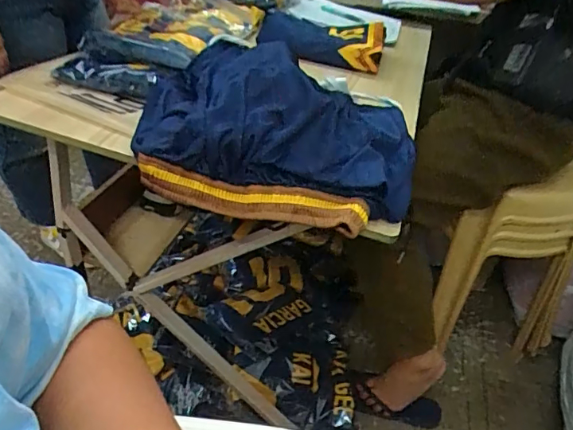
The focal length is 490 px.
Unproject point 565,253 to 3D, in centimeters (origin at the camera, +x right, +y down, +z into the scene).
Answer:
(58.6, 8.1, 102.5)

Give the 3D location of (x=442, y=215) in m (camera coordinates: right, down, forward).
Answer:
(0.316, 0.001, 0.987)

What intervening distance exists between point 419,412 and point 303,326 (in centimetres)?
31.8

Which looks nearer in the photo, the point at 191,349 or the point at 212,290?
the point at 191,349

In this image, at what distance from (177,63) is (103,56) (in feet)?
0.421

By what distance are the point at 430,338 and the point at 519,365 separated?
0.230 metres

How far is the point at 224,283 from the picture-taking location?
49.41 inches

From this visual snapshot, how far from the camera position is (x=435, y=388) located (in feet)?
3.725

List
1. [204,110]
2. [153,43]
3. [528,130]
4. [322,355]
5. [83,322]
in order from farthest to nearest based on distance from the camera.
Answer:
[322,355] > [528,130] > [153,43] > [204,110] > [83,322]

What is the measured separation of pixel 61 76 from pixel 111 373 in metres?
0.617

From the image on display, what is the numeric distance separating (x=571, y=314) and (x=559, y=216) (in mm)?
415

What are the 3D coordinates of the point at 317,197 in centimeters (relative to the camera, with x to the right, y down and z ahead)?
(3.7, -2.1, 59.1)

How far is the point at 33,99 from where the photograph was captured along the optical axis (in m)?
0.706

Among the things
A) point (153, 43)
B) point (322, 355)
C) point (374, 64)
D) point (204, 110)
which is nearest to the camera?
point (204, 110)

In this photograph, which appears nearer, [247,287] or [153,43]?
[153,43]

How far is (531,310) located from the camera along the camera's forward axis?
121.9cm

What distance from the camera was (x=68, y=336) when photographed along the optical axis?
0.296 metres

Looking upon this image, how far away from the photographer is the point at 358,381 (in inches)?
43.61

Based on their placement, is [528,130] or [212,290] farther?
[212,290]

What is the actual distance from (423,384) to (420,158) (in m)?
0.487

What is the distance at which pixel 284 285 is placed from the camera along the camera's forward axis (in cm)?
124.4

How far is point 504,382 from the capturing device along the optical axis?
3.885 feet

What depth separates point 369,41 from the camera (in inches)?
37.00
